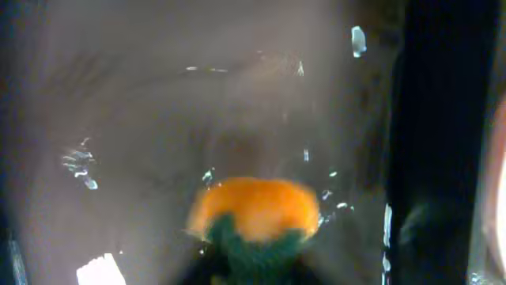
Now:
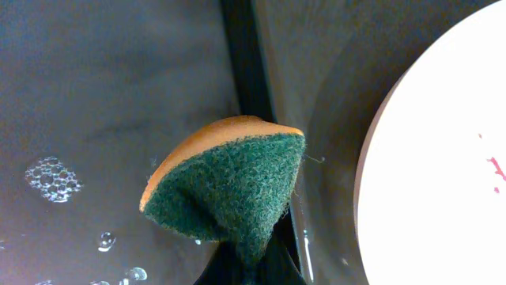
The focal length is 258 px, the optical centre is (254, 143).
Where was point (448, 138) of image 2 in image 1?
out of view
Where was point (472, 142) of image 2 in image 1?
out of view
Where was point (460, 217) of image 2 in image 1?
out of view
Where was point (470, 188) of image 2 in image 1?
out of view
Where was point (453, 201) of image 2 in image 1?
out of view
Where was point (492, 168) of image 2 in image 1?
out of view
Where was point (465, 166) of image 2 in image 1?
out of view
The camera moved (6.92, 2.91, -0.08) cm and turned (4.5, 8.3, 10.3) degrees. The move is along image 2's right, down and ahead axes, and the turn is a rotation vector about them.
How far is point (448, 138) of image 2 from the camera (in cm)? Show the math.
Same point in image 1: out of view, so can't triangulate
Depth ~ 12.5 cm
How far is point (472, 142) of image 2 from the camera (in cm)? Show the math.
Same point in image 1: out of view, so can't triangulate
Depth ~ 12.7 cm
